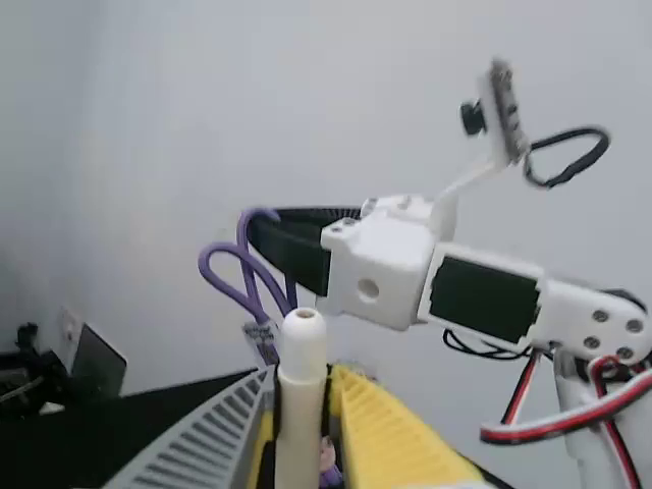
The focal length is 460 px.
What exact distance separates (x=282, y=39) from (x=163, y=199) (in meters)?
0.55

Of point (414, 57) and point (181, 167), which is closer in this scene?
point (414, 57)

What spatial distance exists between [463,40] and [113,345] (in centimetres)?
129.3

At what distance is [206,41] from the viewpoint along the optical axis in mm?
1167

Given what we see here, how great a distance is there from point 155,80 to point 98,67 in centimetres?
28.0

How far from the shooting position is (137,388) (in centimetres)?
137.0

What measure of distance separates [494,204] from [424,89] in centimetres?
24.9

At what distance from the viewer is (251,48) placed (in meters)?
1.08

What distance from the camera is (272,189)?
1.04 metres

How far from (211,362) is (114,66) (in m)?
0.92

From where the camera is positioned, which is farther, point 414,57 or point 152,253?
point 152,253

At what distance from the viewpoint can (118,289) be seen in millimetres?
1431

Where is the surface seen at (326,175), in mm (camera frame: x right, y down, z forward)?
(23, -133, 958)

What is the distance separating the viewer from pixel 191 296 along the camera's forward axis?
1.22 metres

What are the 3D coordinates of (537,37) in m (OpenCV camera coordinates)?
(0.353, -0.322, 0.739)

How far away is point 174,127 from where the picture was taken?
4.117 ft

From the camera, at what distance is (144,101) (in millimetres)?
1326

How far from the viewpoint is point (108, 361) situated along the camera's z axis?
4.839 feet

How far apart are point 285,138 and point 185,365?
65.3 cm

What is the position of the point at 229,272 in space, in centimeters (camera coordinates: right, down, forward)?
(-21.6, 8.3, 116.7)
